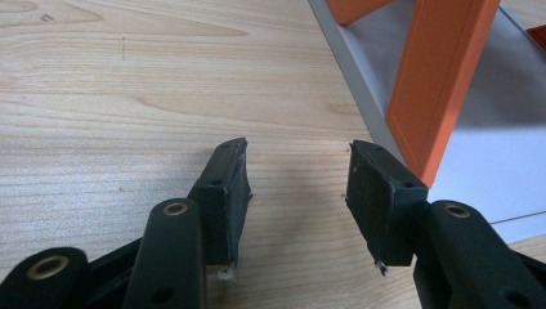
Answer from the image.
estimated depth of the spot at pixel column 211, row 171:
7.7 cm.
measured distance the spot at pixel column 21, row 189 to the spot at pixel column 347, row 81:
15.4 cm.
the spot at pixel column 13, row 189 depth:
8.8 cm.
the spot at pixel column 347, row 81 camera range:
16.4 cm.
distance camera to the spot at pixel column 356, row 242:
11.3 cm.
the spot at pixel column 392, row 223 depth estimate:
7.4 cm.
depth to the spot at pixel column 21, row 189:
8.8 cm.
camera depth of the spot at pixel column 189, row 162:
11.0 cm.
